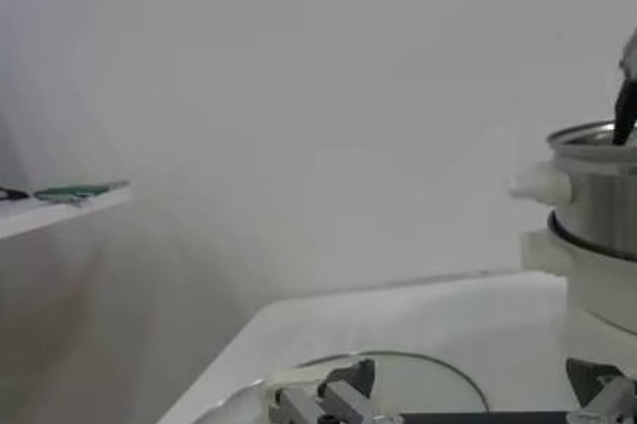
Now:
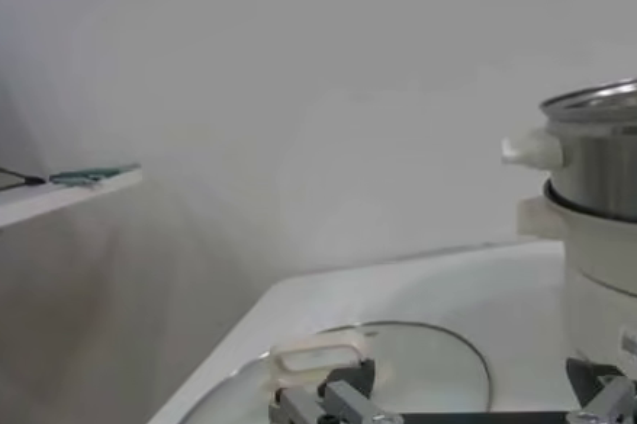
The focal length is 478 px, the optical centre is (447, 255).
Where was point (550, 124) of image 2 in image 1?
[557, 159]
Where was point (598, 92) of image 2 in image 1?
[603, 126]
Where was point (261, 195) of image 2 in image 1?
[254, 216]
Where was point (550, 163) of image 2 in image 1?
[557, 198]
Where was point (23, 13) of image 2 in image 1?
[17, 25]
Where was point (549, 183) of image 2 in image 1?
[553, 216]
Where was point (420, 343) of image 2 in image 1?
[415, 375]
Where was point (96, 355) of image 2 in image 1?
[71, 376]
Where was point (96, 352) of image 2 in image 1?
[71, 373]
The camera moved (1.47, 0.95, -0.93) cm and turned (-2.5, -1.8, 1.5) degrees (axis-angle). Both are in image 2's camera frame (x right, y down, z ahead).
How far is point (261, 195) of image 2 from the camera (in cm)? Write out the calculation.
In image 1: (254, 216)
Lens distortion: small
With the camera's turn undone = (254, 216) rotated by (2.5, 1.8, -1.5) degrees = (269, 200)
Disparity in x = 269 − 261 = 8 px, too small to triangulate
Estimated depth ≈ 72.4 cm
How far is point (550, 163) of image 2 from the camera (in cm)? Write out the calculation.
In image 1: (557, 198)
Lens distortion: small
With the camera's turn undone = (557, 198) rotated by (2.5, 1.8, -1.5) degrees = (572, 173)
Disparity in x = 572 − 550 = 22 px
Pixels from centre = 572 − 447 = 125 px
Depth = (focal length × move right − pixels from centre × move ahead) / disparity = (478 × 1.47 − 125 × (-0.93)) / 22 = (702.66 − (-116.25)) / 22 = 818.91 / 22 = 37.2 cm
